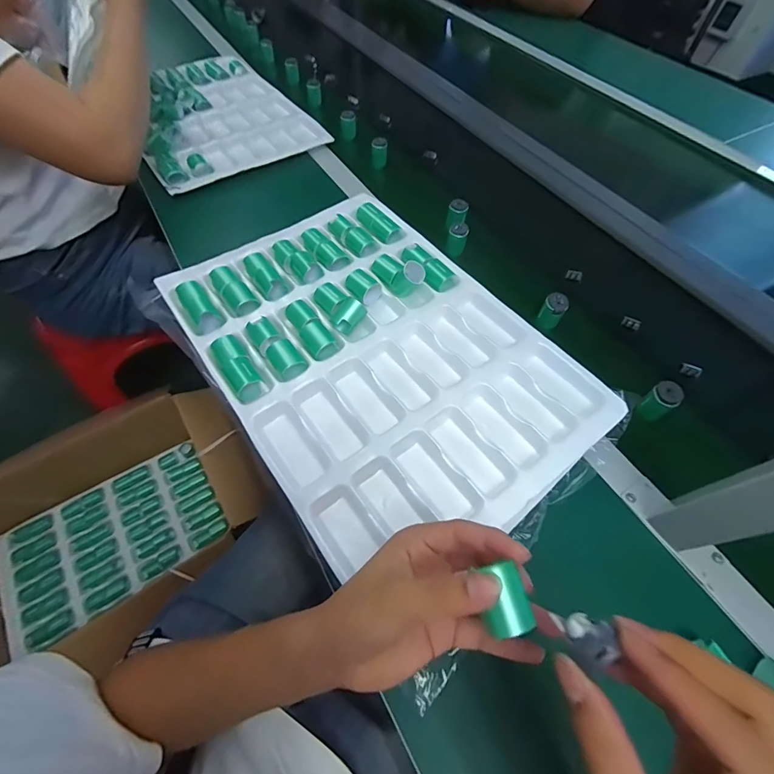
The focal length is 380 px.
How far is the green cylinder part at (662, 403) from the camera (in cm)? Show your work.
Endpoints: (677, 384), (643, 419)
Physical span: about 5.8 cm
Apparent span = sqrt((677 - 643)^2 + (419 - 384)^2) = 49 px
Depth = focal length * physical span / apparent span = 380 * 5.8 / 49 = 45.0 cm
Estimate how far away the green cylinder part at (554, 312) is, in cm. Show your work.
Endpoints: (562, 293), (543, 330)
Physical span: about 5.7 cm
Apparent span = sqrt((562 - 543)^2 + (330 - 293)^2) = 42 px
Depth = focal length * physical span / apparent span = 380 * 5.7 / 42 = 51.6 cm
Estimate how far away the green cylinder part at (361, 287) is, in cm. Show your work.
Endpoints: (350, 273), (377, 300)
Physical span: about 4.7 cm
Apparent span = sqrt((377 - 350)^2 + (300 - 273)^2) = 38 px
Depth = focal length * physical span / apparent span = 380 * 4.7 / 38 = 47.0 cm
